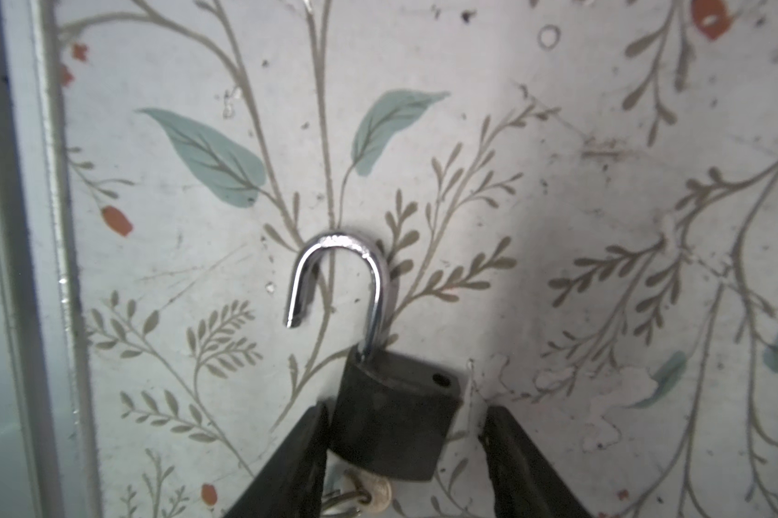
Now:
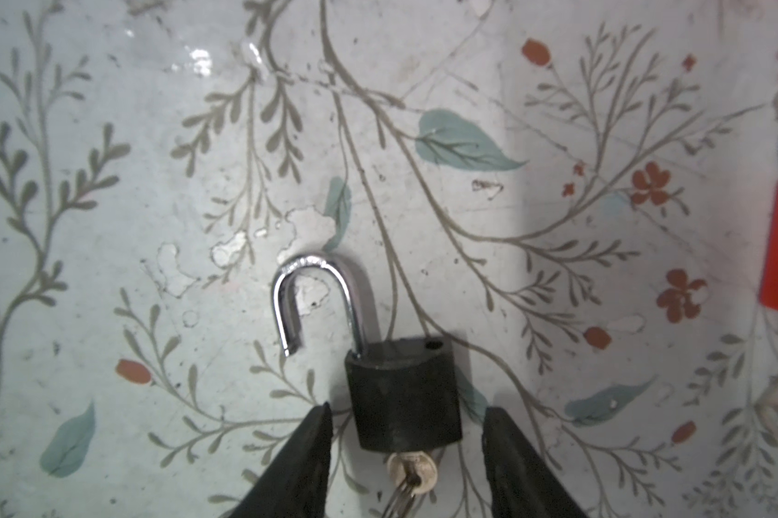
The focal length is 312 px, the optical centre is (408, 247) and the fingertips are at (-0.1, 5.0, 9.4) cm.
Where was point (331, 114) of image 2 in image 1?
[708, 300]
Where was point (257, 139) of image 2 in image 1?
[632, 297]
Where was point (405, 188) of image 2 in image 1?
[735, 381]
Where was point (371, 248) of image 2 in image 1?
[676, 418]
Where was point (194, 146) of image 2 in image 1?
[573, 282]
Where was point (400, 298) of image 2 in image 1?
[677, 465]
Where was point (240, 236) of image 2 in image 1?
[569, 370]
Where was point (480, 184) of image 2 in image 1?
out of view
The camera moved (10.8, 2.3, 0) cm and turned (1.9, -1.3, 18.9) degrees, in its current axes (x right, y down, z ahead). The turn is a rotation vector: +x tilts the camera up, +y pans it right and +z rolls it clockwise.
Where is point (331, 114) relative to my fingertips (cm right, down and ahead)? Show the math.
Same point in image 1: (708, 300)
Lens distortion: small
Corrected for the turn = (708, 300) rotated by (-1.9, 1.3, -18.9) degrees = (725, 208)
Parallax in x = 725 − 331 = 394 px
Pixels from centre = 725 − 408 = 317 px
Depth = (focal length × move right − pixels from centre × move ahead) ÷ parallax = (312 × 10.8 − 317 × 0) ÷ 394 = (3369.6 − 0) ÷ 394 = 3369.6 ÷ 394 = 8.6 cm
Right of the camera ≈ -2.1 cm
Down from the camera ≈ -3.4 cm
From the fingertips = (right, down, depth) − fingertips = (-2.1, -3.4, 8.6) − (-0.1, 5.0, 9.4) = (-2.0, -8.4, -0.8) cm
Between the fingers? no
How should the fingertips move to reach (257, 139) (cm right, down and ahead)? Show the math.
Same point in image 1: (632, 297)
Lens distortion: small
Corrected for the turn = (632, 297) rotated by (-1.9, 1.3, -18.9) degrees = (649, 230)
Parallax in x = 649 − 257 = 392 px
Pixels from centre = 649 − 408 = 241 px
Depth = (focal length × move right − pixels from centre × move ahead) ÷ parallax = (312 × 10.8 − 241 × 0) ÷ 392 = (3369.6 − 0) ÷ 392 = 3369.6 ÷ 392 = 8.6 cm
Right of the camera ≈ -4.2 cm
Down from the camera ≈ -2.8 cm
From the fingertips = (right, down, depth) − fingertips = (-4.2, -2.8, 8.6) − (-0.1, 5.0, 9.4) = (-4.1, -7.8, -0.8) cm
Between the fingers? no
